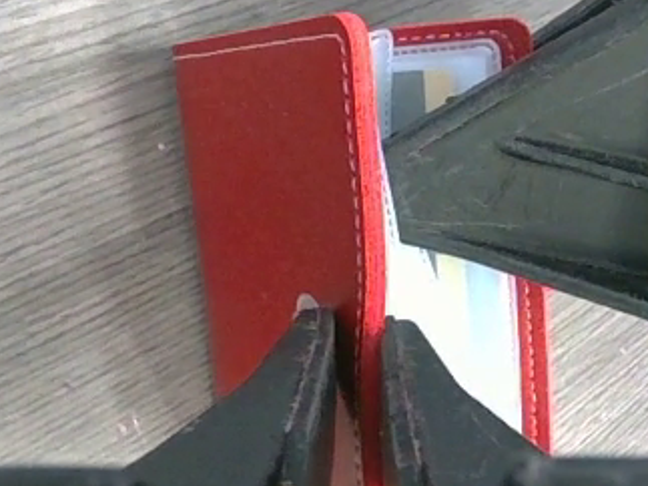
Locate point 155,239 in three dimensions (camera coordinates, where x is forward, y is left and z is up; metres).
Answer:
(0.198, 0.038, 0.001)

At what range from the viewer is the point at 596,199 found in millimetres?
158

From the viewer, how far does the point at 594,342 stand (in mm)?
296

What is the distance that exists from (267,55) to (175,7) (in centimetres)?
5.2

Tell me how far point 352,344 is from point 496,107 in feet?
0.18

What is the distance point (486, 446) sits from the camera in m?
0.09

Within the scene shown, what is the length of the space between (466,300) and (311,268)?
0.170ft

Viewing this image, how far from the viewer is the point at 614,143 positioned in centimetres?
15.4

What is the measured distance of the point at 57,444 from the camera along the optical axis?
0.622 ft

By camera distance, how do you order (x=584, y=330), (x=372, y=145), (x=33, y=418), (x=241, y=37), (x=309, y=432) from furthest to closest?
(x=584, y=330)
(x=33, y=418)
(x=241, y=37)
(x=372, y=145)
(x=309, y=432)

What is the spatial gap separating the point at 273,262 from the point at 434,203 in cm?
3.3

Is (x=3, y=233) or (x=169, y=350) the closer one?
(x=3, y=233)

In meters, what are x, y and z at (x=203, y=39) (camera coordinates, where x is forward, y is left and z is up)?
(0.182, 0.025, 0.043)

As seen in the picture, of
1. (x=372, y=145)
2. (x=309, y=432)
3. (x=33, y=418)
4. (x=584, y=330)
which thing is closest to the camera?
(x=309, y=432)

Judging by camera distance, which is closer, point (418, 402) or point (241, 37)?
point (418, 402)

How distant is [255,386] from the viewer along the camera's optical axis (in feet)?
0.35

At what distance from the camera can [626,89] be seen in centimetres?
15.0

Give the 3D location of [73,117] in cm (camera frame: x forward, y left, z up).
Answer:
(18.4, 5.2, 2.6)

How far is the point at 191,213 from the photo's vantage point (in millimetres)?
202

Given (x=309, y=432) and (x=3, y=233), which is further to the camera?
(x=3, y=233)

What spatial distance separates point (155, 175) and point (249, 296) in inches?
1.55

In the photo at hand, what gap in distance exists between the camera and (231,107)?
16.9cm

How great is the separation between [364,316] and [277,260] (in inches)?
1.31
